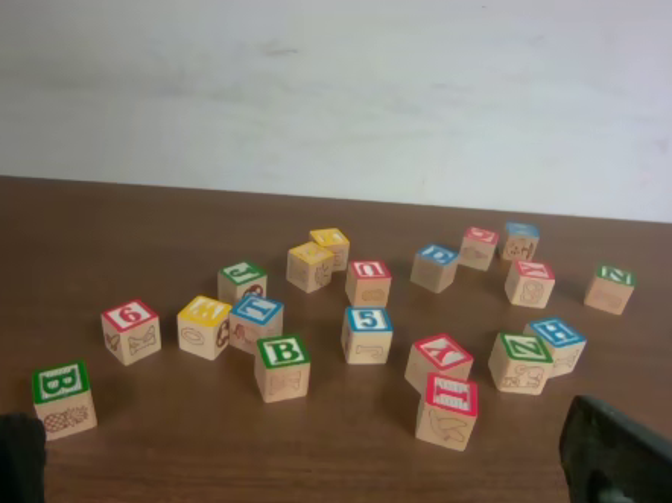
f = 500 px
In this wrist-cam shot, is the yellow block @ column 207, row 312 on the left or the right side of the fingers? Left.
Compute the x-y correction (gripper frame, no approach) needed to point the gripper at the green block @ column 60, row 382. 13.4 centimetres left; 11.9 centimetres down.
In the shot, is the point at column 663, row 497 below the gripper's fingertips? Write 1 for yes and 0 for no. 1.
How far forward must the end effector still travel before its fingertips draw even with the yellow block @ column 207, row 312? Approx. 23.2 centimetres.
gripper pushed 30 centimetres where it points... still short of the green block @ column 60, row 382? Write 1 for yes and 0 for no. 0
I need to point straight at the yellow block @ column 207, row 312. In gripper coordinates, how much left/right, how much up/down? 5.7 centimetres left; 11.8 centimetres down.
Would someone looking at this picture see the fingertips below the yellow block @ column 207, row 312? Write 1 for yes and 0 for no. 1.
